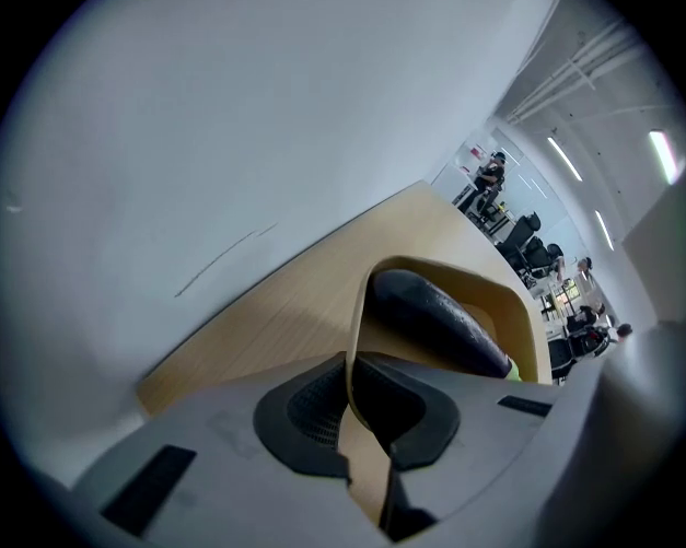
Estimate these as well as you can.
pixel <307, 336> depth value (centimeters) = 15.9
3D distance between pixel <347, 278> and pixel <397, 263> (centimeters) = 9.6
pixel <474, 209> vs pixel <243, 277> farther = pixel <474, 209>
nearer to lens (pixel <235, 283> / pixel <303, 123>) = pixel <303, 123>
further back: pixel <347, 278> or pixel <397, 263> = pixel <347, 278>
